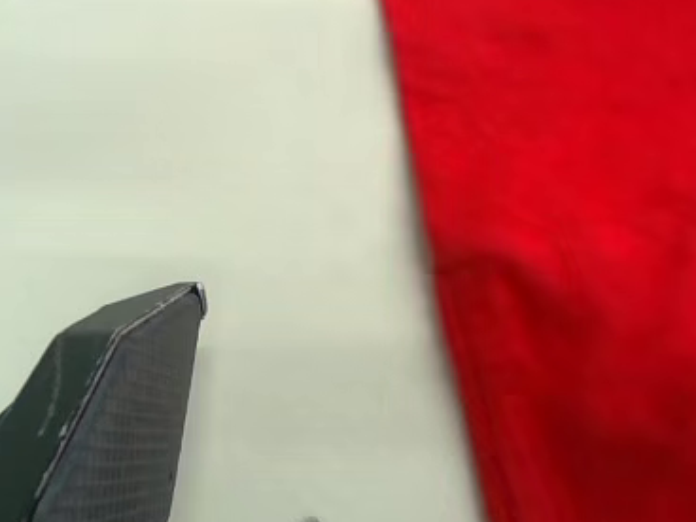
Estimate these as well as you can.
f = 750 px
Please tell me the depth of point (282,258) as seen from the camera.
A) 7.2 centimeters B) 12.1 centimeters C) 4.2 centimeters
B) 12.1 centimeters
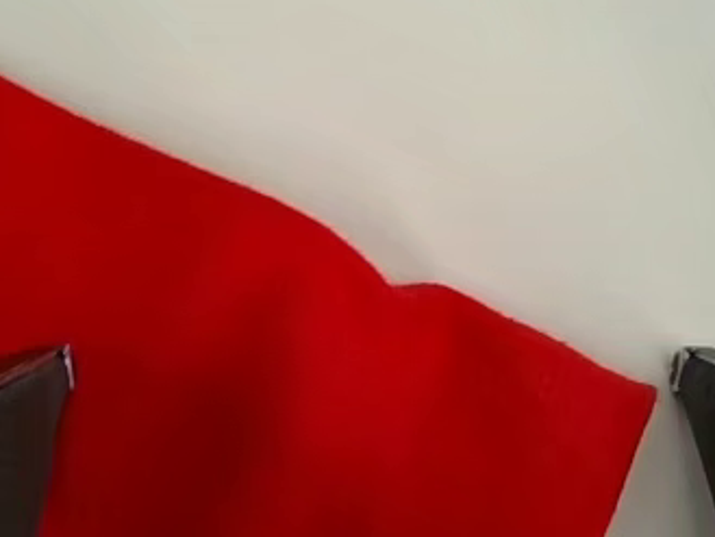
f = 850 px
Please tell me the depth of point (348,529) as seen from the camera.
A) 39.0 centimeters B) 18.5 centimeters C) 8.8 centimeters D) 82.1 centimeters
C) 8.8 centimeters
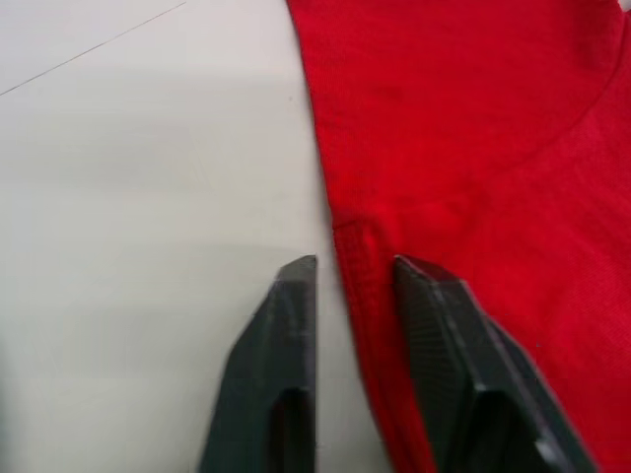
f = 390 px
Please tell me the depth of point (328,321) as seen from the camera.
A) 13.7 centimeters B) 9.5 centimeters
B) 9.5 centimeters
